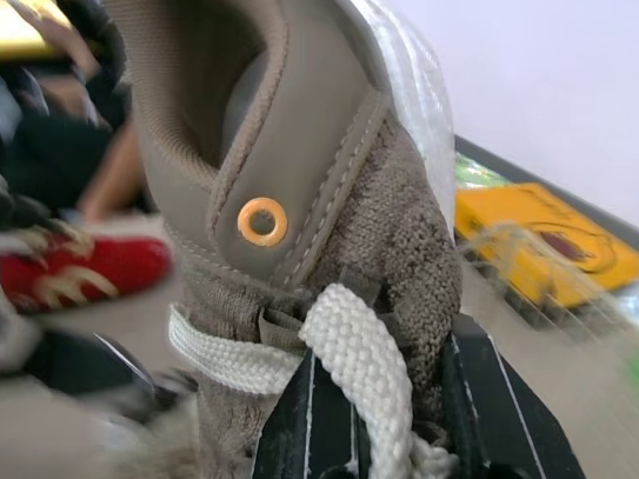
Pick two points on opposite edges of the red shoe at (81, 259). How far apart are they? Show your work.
Real span ≈ 7.3 cm
Edges: (80, 233), (85, 304)
Span in the image = √((85 − 80)² + (304 − 233)²) = 71 px
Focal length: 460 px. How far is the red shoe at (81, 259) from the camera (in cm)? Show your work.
Distance = focal length × real span / span in the image = 460 × 7.3 / 71 = 47.3 cm
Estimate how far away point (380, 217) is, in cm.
7.9
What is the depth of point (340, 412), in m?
0.063
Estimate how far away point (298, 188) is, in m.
0.078
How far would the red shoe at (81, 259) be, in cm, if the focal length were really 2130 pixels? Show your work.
Distance = focal length × real span / span in the image = 2130 × 7.3 / 71 = 219.0 cm
